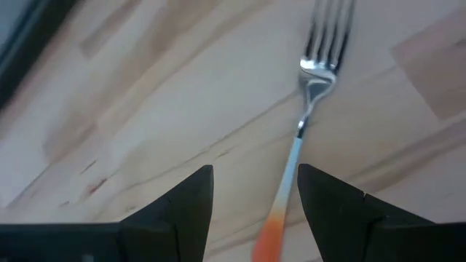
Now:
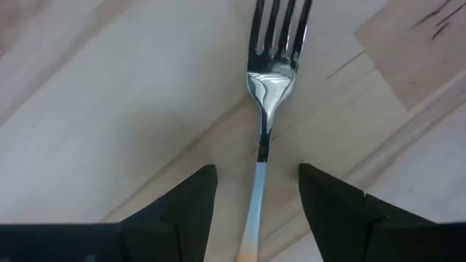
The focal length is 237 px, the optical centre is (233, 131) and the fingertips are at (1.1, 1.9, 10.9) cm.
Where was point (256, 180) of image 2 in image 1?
[292, 153]
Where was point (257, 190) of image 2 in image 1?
[291, 160]
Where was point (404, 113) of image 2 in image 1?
[436, 122]
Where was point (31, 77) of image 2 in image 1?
[169, 70]
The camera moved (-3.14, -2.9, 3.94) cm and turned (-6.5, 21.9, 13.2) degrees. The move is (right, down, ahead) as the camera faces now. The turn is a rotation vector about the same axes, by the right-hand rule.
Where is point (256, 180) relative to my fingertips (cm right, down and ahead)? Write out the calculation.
Match in image 1: (292, 153)
Lens distortion: small
With the camera's turn undone = (292, 153) rotated by (6.5, -21.9, -13.2) degrees = (201, 122)
Parallax in y = 122 − 180 = -58 px
Pixels from centre = 122 − 131 = -9 px
Depth = (focal length × move down − pixels from centre × move ahead) ÷ parallax = (237 × (-2.9) − (-9) × 3.94) ÷ (-58) = (-687.3 − (-35.46)) ÷ (-58) = -651.84 ÷ (-58) = 11.2 cm
Right of the camera = (x − centre x) × depth ÷ focal length = (256 − 233) × 11.2 ÷ 237 = 1.1 cm
Down from the camera = (y − centre y) × depth ÷ focal length = (180 − 131) × 11.2 ÷ 237 = 2.3 cm
Offset = (right, down, depth) − fingertips = (1.1, 2.3, 11.2) − (1.1, 1.9, 10.9) = (0.0, 0.4, 0.3) cm
If I closed now, would that point be between the fingertips? yes
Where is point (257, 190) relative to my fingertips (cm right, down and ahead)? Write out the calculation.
Match in image 1: (291, 160)
Lens distortion: small
With the camera's turn undone = (291, 160) rotated by (6.5, -21.9, -13.2) degrees = (202, 129)
Parallax in y = 129 − 190 = -61 px
Pixels from centre = 129 − 131 = -2 px
Depth = (focal length × move down − pixels from centre × move ahead) ÷ parallax = (237 × (-2.9) − (-2) × 3.94) ÷ (-61) = (-687.3 − (-7.88)) ÷ (-61) = -679.42 ÷ (-61) = 11.1 cm
Right of the camera = (x − centre x) × depth ÷ focal length = (257 − 233) × 11.1 ÷ 237 = 1.1 cm
Down from the camera = (y − centre y) × depth ÷ focal length = (190 − 131) × 11.1 ÷ 237 = 2.8 cm
Offset = (right, down, depth) − fingertips = (1.1, 2.8, 11.1) − (1.1, 1.9, 10.9) = (0.0, 0.9, 0.2) cm
If I closed now, would that point be between the fingertips? yes
